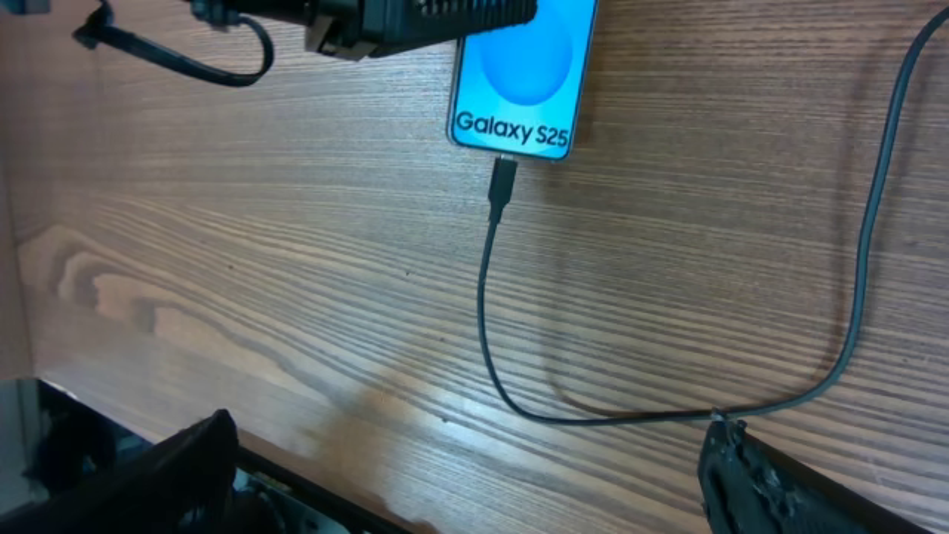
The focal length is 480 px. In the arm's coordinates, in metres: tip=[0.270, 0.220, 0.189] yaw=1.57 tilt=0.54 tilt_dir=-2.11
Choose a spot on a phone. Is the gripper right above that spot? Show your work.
Phone: at (522, 61)
Where the gripper would land: (634, 279)
Error right in the image ≈ -0.054 m
Error up in the image ≈ 0.113 m
Image right, in the arm's axes = (cos(yaw), sin(yaw)) = (cos(1.57), sin(1.57)) = (0.001, 1.000)
Image up, in the arm's axes = (-sin(yaw), cos(yaw)) = (-1.000, 0.001)
Move = error right · image right + error up · image up = -0.054 · (0.001, 1.000) + 0.113 · (-1.000, 0.001) = (-0.113, -0.054) m
New position = tip + move = (0.270, 0.220) + (-0.113, -0.054) = (0.157, 0.166) m
Length of the move = √((-0.113)² + (-0.054)²) = 0.125 m
Lined up (within 0.02 m)? 0.125 ≥ 0.02, so no
